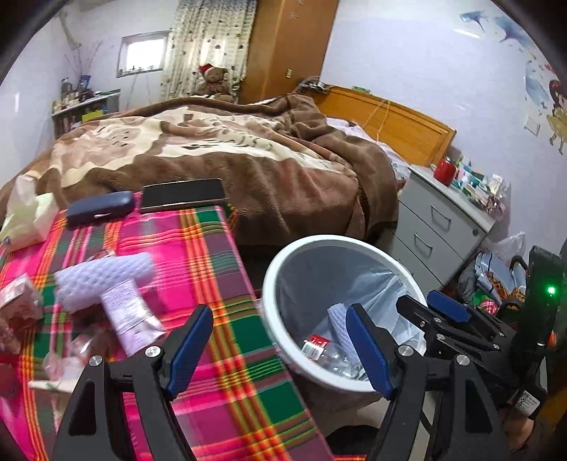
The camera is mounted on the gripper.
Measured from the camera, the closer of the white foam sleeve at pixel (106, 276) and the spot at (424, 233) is the white foam sleeve at pixel (106, 276).
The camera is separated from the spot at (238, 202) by 56.6 cm.
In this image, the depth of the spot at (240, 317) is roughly 21.9 cm.
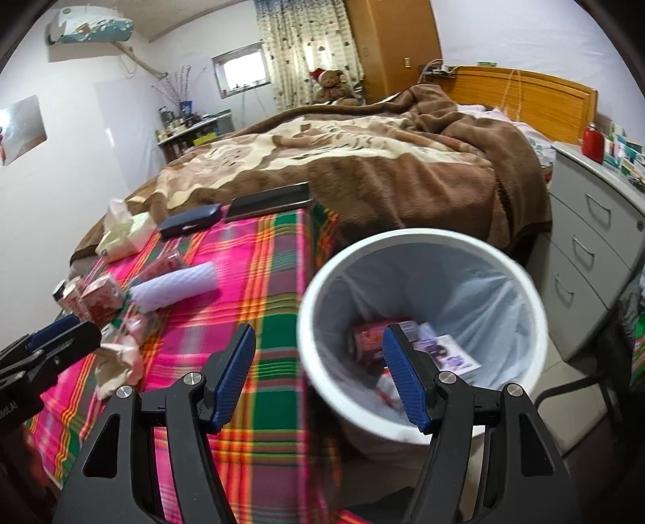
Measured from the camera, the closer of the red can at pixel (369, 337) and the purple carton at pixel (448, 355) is the purple carton.
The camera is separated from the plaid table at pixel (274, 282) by 27.5 cm.
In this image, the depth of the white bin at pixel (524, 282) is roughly 18.7 cm.
